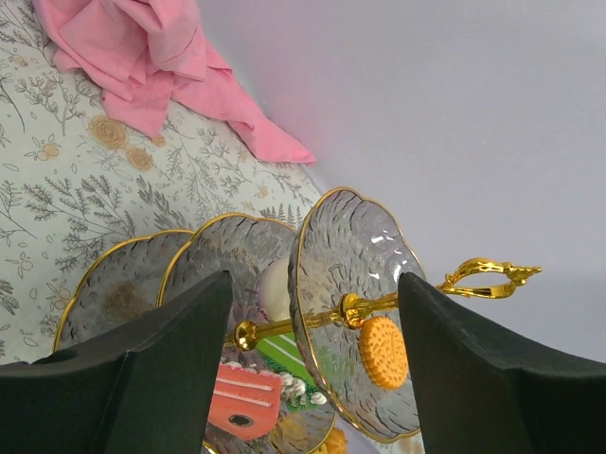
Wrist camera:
Would the cloth seen at (134,42) be cut away before the middle if you cropped the photo bit by bit from its right side?
no
If the photo were mistakenly rotated 180 degrees and then flipped top-to-bottom, which side of centre would the cloth seen at (134,42) be on, left or right?
right
